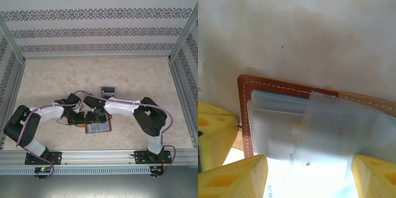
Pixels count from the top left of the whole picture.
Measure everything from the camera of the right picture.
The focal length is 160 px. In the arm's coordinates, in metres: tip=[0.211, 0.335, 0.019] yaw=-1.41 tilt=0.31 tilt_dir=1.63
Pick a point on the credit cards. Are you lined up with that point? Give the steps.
Credit cards: at (277, 132)
Spot straight below the gripper: (311, 162)
Offset right in the image ~ -0.020 m
Offset up in the image ~ 0.016 m
Image right, in the arm's axes = (cos(yaw), sin(yaw)) = (cos(-1.41), sin(-1.41)) = (0.160, -0.987)
Image up, in the arm's axes = (-sin(yaw), cos(yaw)) = (0.987, 0.160)
Move = offset right * image right + offset up * image up = -0.020 * (0.160, -0.987) + 0.016 * (0.987, 0.160) = (0.013, 0.022) m
New position = tip + move = (0.211, 0.335) + (0.013, 0.022) = (0.224, 0.357) m
Distance to move = sqrt(0.013**2 + 0.022**2) = 0.026 m
Lined up (within 0.02 m)? 0.026 >= 0.02, so no
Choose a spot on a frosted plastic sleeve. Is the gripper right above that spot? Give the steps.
Frosted plastic sleeve: at (342, 128)
Spot straight below the gripper: (311, 162)
Offset right in the image ~ 0.016 m
Offset up in the image ~ 0.025 m
Image right, in the arm's axes = (cos(yaw), sin(yaw)) = (cos(-1.41), sin(-1.41)) = (0.160, -0.987)
Image up, in the arm's axes = (-sin(yaw), cos(yaw)) = (0.987, 0.160)
Move = offset right * image right + offset up * image up = 0.016 * (0.160, -0.987) + 0.025 * (0.987, 0.160) = (0.027, -0.012) m
New position = tip + move = (0.211, 0.335) + (0.027, -0.012) = (0.238, 0.323) m
Distance to move = sqrt(0.027**2 + (-0.012)**2) = 0.030 m
Lined up (within 0.02 m)? 0.030 >= 0.02, so no
